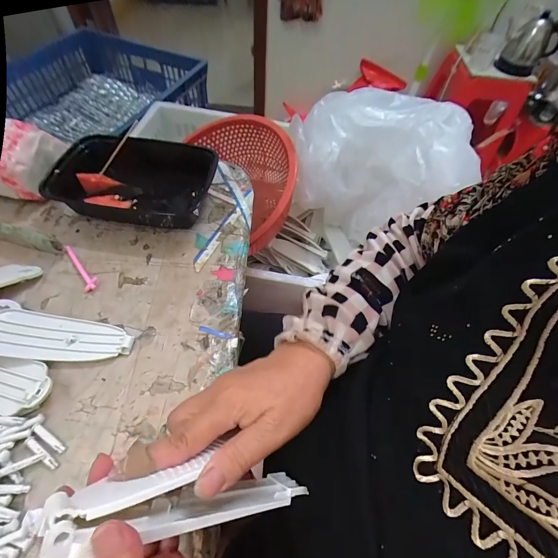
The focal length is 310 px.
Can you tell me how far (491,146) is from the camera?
171.6 centimetres

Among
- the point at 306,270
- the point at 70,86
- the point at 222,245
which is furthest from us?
the point at 70,86

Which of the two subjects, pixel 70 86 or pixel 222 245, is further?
pixel 70 86

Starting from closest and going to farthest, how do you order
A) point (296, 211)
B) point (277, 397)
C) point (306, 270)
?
point (277, 397) → point (306, 270) → point (296, 211)

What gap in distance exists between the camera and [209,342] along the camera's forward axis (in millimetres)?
352

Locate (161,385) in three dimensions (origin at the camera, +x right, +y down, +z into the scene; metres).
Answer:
(-0.123, 0.111, 0.323)

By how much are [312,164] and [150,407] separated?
0.56 metres

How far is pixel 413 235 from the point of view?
308 millimetres

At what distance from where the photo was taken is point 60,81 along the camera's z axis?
150.1cm

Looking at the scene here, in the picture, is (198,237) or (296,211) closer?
(198,237)

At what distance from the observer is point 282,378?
23.3 cm

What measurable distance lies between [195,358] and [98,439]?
0.11 meters

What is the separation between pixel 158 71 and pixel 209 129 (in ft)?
3.18

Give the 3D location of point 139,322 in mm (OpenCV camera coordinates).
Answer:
(-163, 51, 360)

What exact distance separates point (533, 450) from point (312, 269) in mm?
676

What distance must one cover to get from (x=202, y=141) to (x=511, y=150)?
180.2cm

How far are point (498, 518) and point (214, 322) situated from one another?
0.959 ft

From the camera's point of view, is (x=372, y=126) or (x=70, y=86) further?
(x=70, y=86)

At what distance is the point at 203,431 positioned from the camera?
0.661 feet

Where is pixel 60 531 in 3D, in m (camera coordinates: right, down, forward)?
(-0.106, 0.123, 0.150)

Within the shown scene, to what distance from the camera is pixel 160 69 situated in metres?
1.48

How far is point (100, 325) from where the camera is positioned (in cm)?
35.1

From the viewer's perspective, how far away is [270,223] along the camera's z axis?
63.1cm
